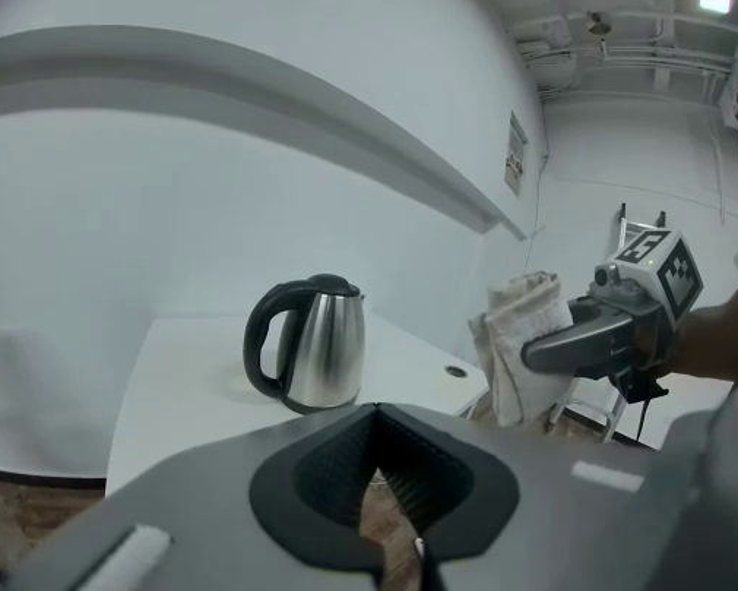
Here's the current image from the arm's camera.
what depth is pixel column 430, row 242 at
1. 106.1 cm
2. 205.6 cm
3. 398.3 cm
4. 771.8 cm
1
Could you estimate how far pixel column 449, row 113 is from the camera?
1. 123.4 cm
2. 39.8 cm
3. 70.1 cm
3
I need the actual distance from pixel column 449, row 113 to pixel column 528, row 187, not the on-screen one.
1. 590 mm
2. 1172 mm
2
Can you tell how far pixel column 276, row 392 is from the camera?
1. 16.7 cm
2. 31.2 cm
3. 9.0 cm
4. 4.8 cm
2
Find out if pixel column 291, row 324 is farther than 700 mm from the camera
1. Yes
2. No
2
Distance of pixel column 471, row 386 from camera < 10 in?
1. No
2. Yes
1
